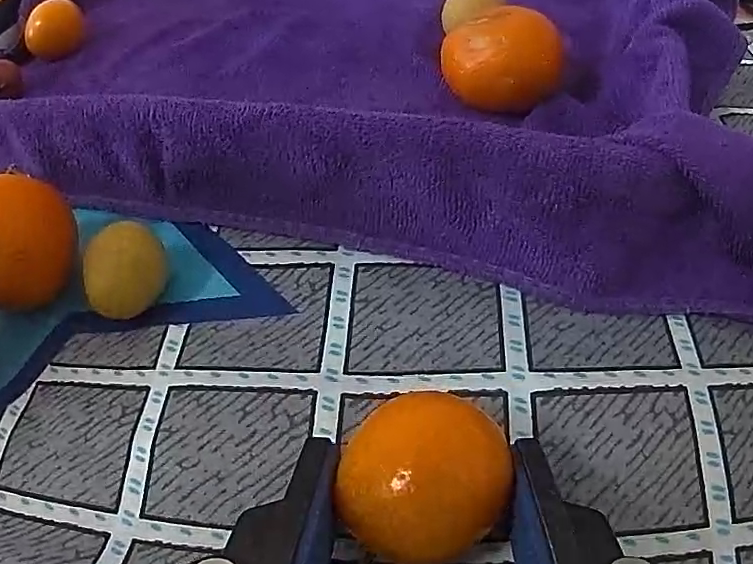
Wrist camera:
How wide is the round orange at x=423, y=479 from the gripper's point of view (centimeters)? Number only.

3.1

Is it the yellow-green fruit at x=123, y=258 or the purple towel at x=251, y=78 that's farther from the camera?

purple towel

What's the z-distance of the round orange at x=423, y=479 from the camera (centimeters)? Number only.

9.8

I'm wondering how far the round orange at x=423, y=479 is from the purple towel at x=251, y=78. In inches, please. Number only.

7.1

